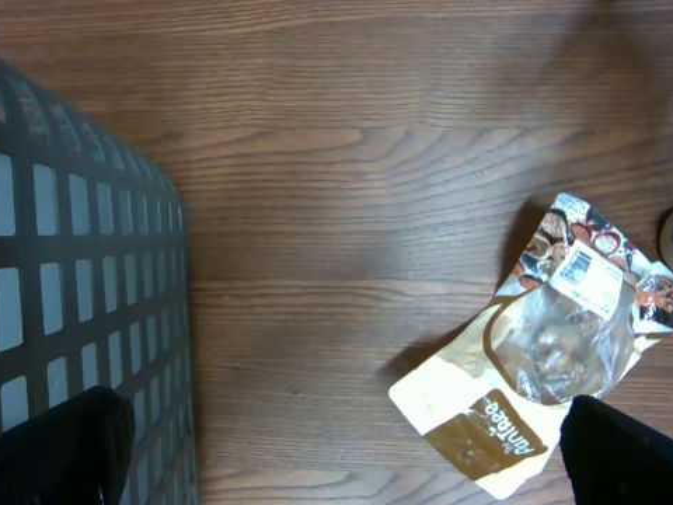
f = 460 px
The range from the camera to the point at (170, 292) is 12.1 in.
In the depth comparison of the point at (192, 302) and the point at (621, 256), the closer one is the point at (621, 256).
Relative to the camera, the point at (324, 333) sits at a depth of 14.9 in.
